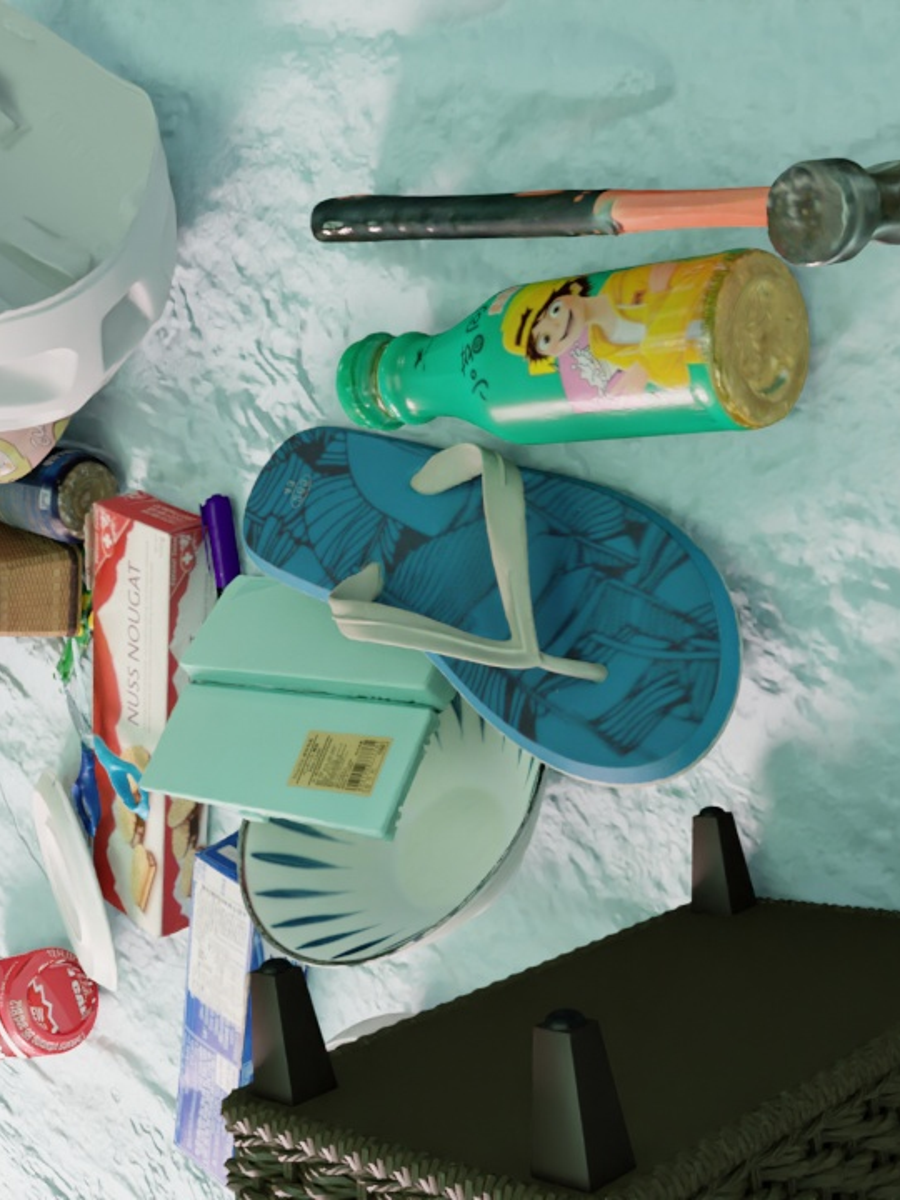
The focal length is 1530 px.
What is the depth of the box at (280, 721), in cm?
77.5
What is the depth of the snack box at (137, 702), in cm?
94.2
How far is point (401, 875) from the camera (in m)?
0.70
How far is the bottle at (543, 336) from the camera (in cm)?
64.1
